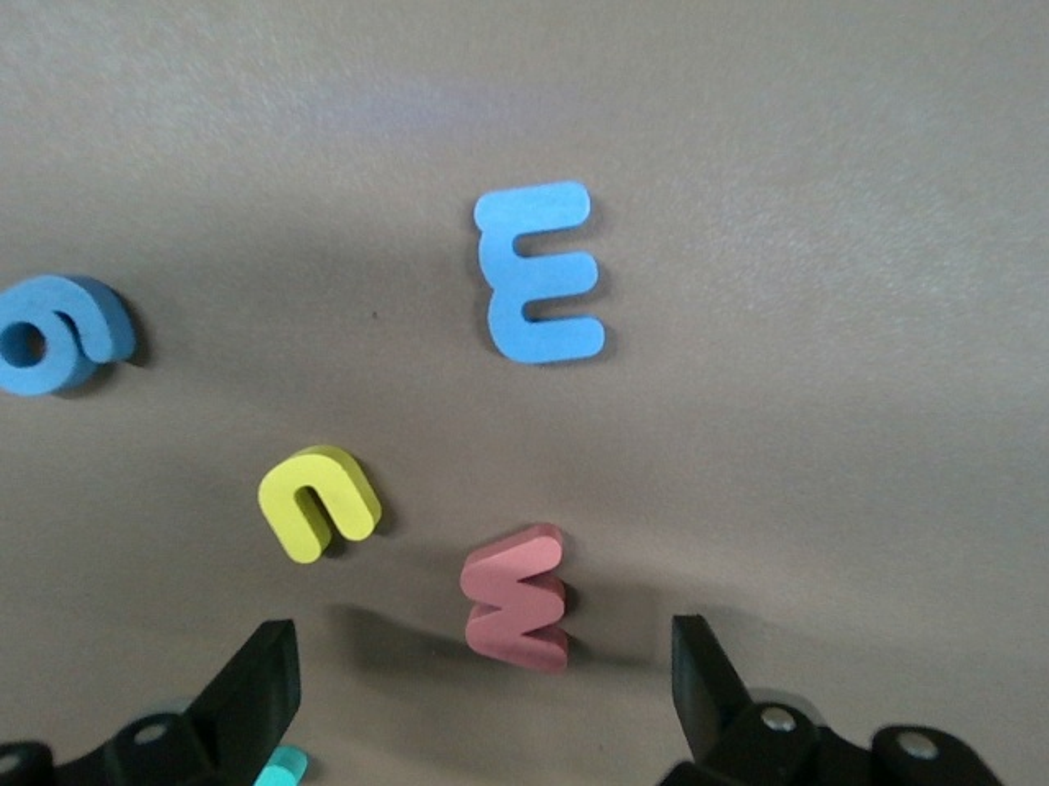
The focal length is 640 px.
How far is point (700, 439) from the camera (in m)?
0.146
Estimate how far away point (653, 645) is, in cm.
15.8
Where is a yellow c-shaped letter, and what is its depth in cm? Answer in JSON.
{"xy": [325, 470], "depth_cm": 14.5}
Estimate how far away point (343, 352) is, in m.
0.147
